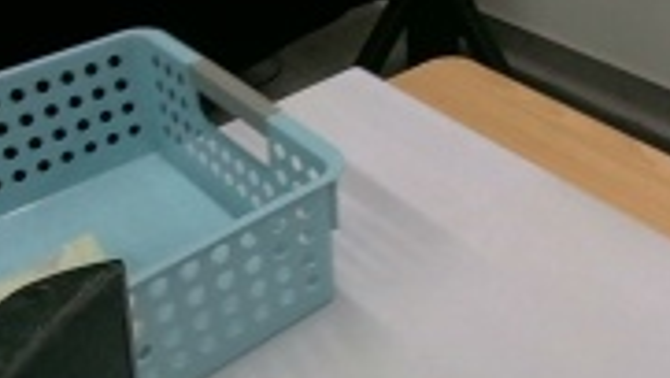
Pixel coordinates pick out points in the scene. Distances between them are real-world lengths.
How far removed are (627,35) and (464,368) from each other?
137.8 centimetres

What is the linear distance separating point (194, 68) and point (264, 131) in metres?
0.073

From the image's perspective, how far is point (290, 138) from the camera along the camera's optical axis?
1.305 ft

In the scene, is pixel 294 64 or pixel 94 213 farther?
pixel 294 64

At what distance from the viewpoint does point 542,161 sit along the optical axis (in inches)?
21.06

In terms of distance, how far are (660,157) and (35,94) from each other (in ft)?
1.295

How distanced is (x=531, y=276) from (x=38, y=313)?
0.368 m

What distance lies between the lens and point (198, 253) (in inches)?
13.19

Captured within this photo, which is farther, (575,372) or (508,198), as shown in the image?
(508,198)

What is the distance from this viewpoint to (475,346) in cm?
38.4

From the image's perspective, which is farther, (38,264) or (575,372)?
(38,264)

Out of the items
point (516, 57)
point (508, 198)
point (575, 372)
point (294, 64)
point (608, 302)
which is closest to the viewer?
point (575, 372)

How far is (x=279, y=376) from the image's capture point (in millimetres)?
381

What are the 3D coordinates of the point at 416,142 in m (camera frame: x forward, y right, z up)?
(0.532, 0.055, 0.030)

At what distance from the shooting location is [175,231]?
0.474m

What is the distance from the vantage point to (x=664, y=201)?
0.489 meters

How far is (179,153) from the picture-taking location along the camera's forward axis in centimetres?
51.9

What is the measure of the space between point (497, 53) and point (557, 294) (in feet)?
3.829

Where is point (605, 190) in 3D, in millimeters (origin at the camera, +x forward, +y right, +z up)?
(504, 174, -1)

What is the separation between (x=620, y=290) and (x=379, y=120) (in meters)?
0.218

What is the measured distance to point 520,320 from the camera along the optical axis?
0.394m

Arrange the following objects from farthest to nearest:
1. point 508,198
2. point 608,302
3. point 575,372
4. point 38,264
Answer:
point 508,198
point 38,264
point 608,302
point 575,372

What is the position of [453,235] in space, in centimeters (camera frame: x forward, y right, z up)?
(45.2, 6.8, -2.6)
